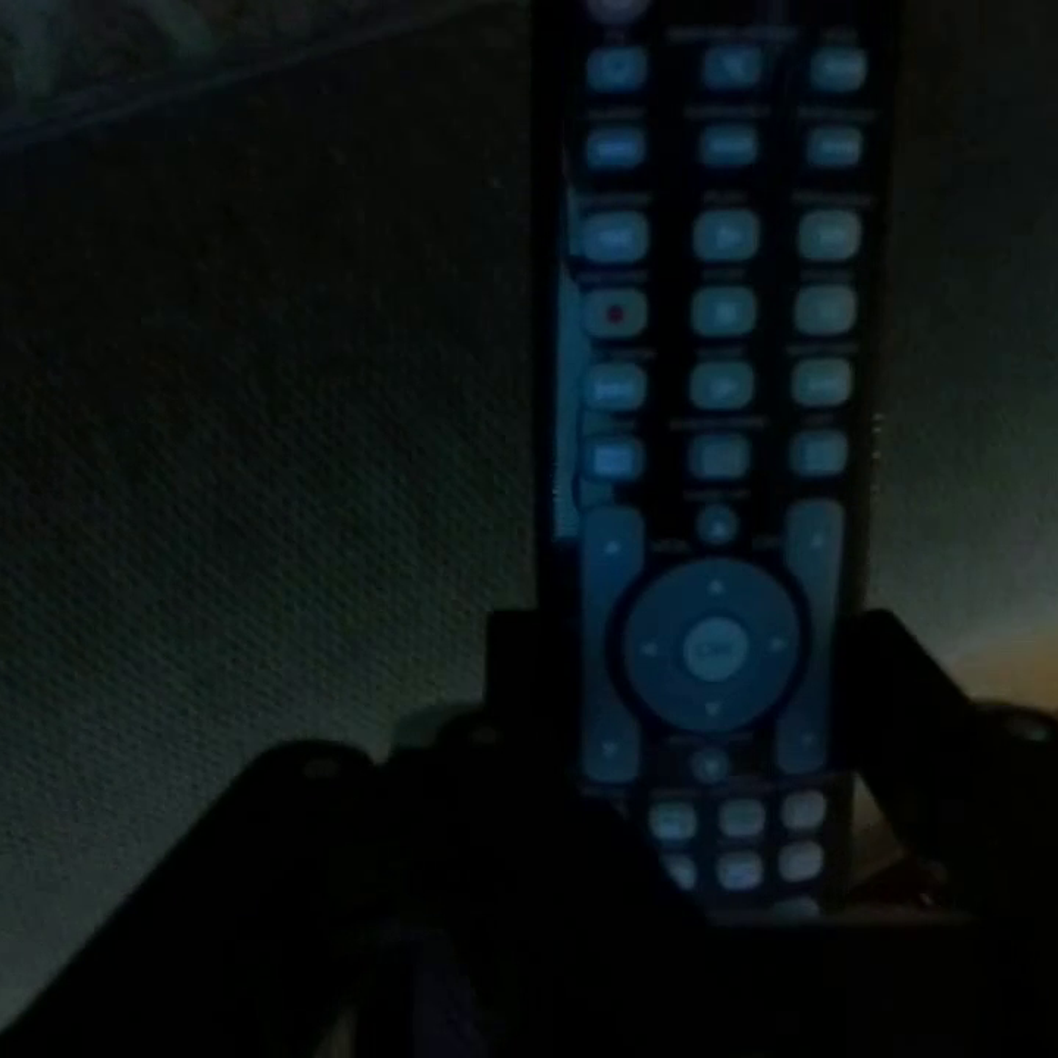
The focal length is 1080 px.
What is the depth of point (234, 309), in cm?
22.9
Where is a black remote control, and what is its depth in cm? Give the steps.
Position in the image: (711, 100)
Opposite edges: (544, 460), (870, 460)
Apparent span = 870 - 544 = 326 px
Actual span ~ 4.5 cm
Distance from the camera = focal length * actual span / apparent span = 1080 * 4.5 / 326 = 14.9 cm
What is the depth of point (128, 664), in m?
0.227
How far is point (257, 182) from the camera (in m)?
0.243
